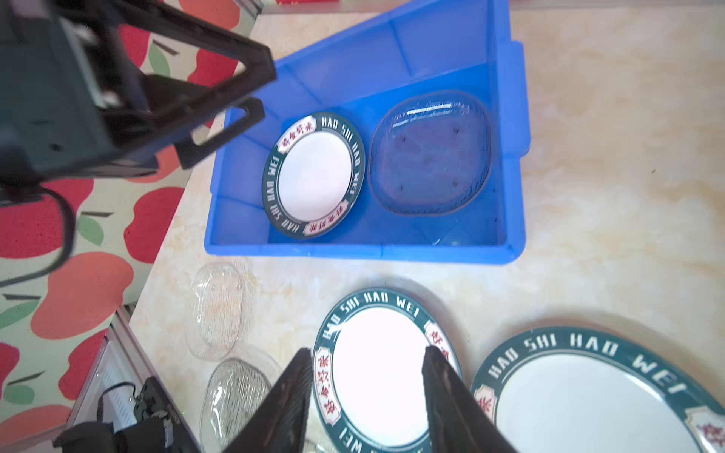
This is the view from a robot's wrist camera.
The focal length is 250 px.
Let me know the depth of the blue bin at (434, 46). (in cm)
28.9 cm
Let me know the depth of the lettered plate at (570, 389). (in cm)
21.7 cm
Test item: indicate whether the lettered plate at (570, 389) is located left or right of the gripper.
right
Left/right offset of the blue bin at (434, 46) with respect to the end effector? (in cm)
8.2 cm to the right
Give the vertical distance between the gripper's pointing direction and the blue bin at (434, 46) in the hand-mounted camera view. (in cm)
12.0 cm up
